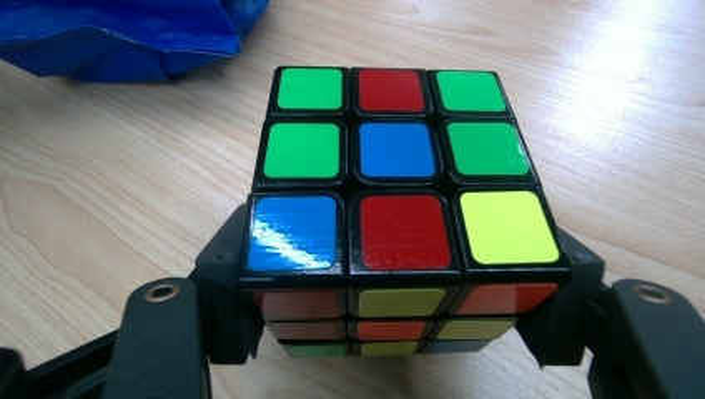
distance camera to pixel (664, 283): 13.2 cm
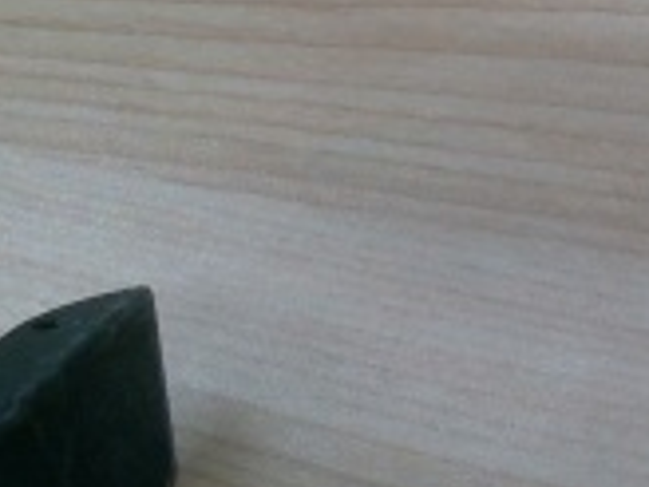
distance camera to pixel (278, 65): 12.7 cm
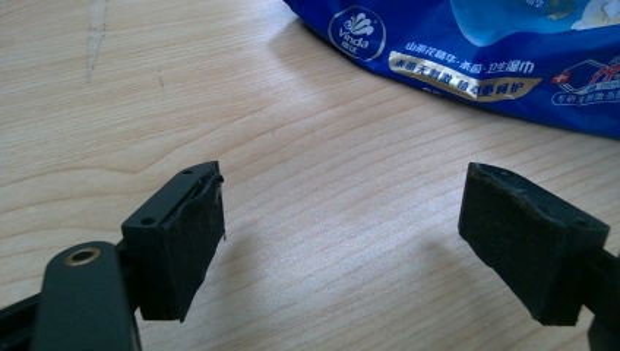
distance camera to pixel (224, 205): 12.0 cm
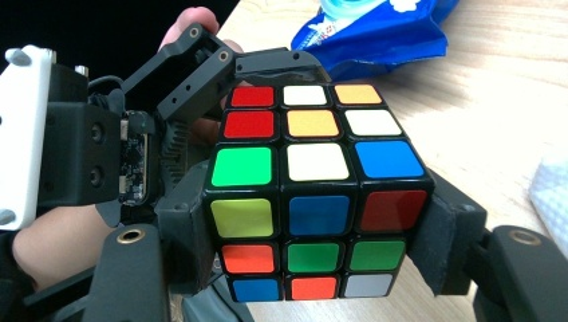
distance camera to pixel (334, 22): 23.0 cm
